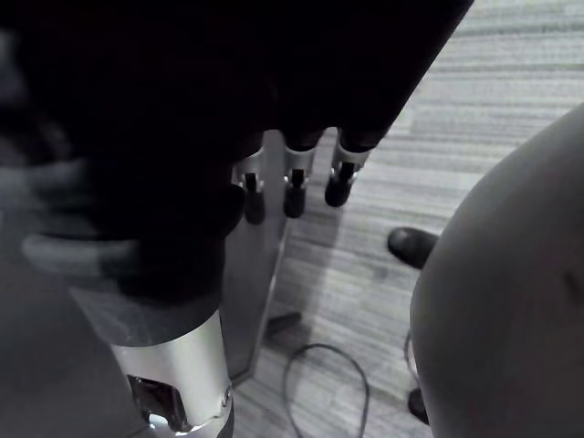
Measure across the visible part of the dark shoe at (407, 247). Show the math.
Physical size ~ 7.2 cm
Endpoints: (401, 261), (417, 229)
Apparent size = sqrt((417 - 401)**2 + (261 - 229)**2) = 36 px
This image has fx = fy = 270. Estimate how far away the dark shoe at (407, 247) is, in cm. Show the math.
Depth = focal length * physical size / apparent size = 270 * 7.2 / 36 = 54.0 cm
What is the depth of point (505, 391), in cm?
10.2
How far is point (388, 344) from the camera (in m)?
0.558
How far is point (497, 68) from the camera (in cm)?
49.0
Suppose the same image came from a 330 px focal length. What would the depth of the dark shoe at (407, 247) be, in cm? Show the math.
Depth = focal length * physical size / apparent size = 330 * 7.2 / 36 = 66.0 cm
